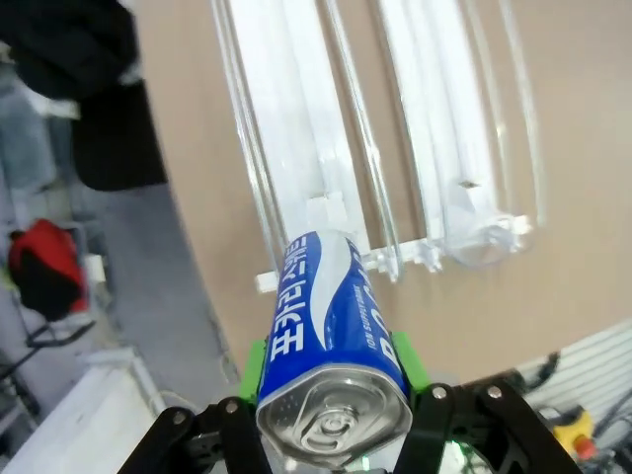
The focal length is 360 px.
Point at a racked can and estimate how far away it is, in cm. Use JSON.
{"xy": [332, 404], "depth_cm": 10.6}
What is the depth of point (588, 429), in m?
0.491
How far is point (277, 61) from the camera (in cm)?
24.7
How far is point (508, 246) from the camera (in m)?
0.264
